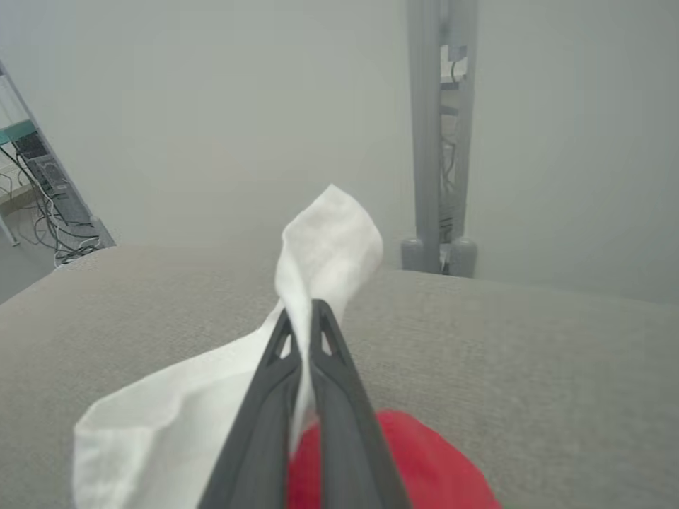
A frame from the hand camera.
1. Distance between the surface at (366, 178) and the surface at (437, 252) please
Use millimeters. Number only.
172
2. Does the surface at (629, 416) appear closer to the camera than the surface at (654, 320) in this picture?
yes
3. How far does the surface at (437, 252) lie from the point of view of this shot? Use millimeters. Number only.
607
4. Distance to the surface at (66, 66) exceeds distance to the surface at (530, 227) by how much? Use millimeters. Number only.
165
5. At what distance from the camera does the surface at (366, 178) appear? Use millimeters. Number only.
574
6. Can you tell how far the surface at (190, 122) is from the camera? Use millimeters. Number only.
649
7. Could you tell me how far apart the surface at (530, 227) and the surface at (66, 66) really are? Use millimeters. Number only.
929
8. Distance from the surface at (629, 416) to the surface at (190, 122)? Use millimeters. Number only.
717
